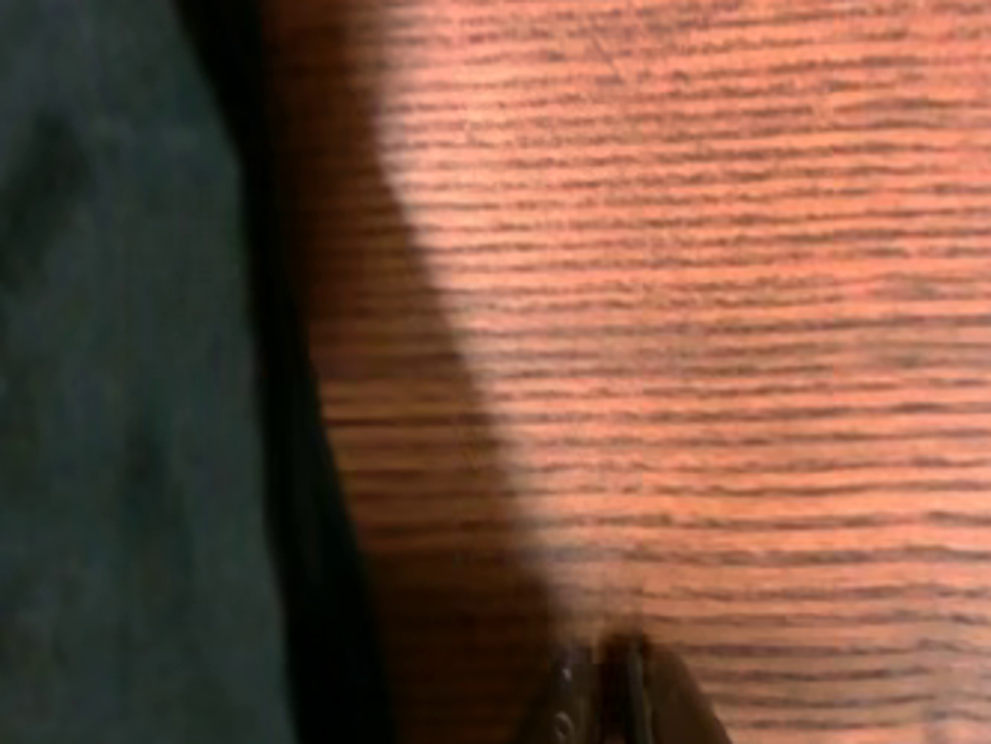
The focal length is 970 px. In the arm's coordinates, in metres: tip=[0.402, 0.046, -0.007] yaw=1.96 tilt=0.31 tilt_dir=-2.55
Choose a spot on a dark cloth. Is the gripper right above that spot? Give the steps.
Dark cloth: pixel (19, 495)
Where the gripper would land: (635, 673)
Offset right in the picture ≈ -0.067 m
Offset up in the picture ≈ 0.017 m
Picture right, in the arm's axes = (cos(yaw), sin(yaw)) = (cos(1.96), sin(1.96)) = (-0.379, 0.925)
Picture up, in the arm's axes = (-sin(yaw), cos(yaw)) = (-0.925, -0.379)
Move = offset right × picture right + offset up × picture up = -0.067 × (-0.379, 0.925) + 0.017 × (-0.925, -0.379) = (0.010, -0.068) m
Target = tip + move = (0.402, 0.046) + (0.010, -0.068) = (0.412, -0.022) m
Length of the move = √(0.010² + (-0.068)²) = 0.069 m
Lined up (within 0.02 m)? 0.069 ≥ 0.02, so no
